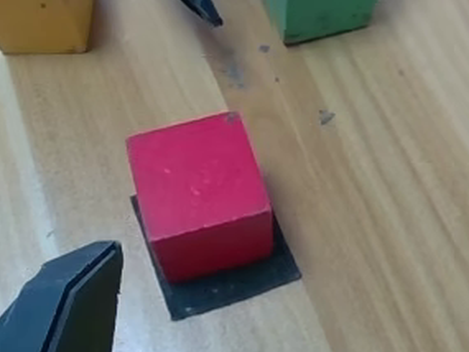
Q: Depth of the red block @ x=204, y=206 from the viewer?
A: 8.5 in
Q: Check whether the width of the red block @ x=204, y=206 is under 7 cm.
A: yep
